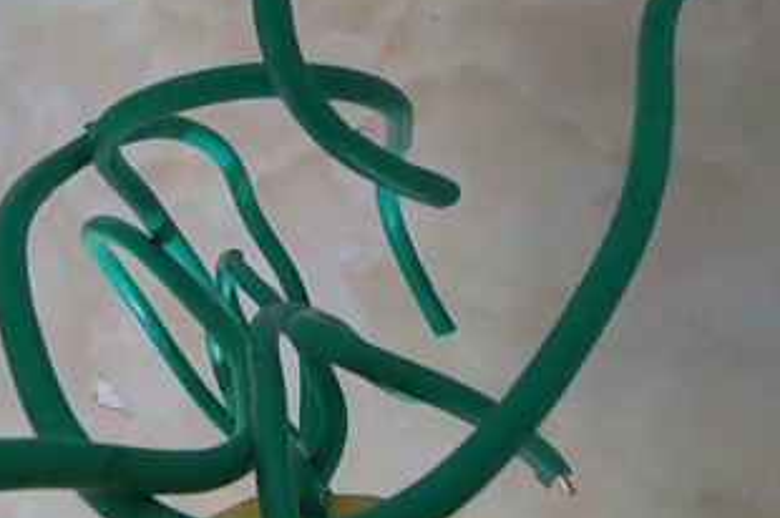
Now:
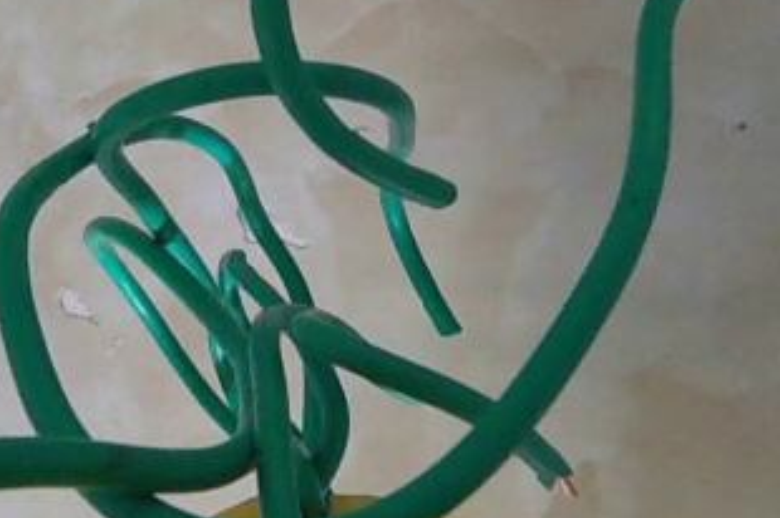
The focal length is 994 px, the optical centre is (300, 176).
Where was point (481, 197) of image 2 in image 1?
[528, 290]
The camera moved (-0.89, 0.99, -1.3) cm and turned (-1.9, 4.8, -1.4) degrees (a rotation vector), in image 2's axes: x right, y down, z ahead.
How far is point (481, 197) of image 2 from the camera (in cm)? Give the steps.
Match in image 1: (528, 290)
Lens distortion: small
Without the rotation = (528, 290) rotated by (1.9, -4.8, 1.4) degrees = (439, 260)
Disparity in y = 260 − 197 = 63 px
Pixels from centre = 260 − 176 = 84 px
Depth = (focal length × move down − pixels from centre × move ahead) / disparity = (994 × 0.99 − 84 × (-1.3)) / 63 = (984.06 − (-109.2)) / 63 = 1093.26 / 63 = 17.4 cm
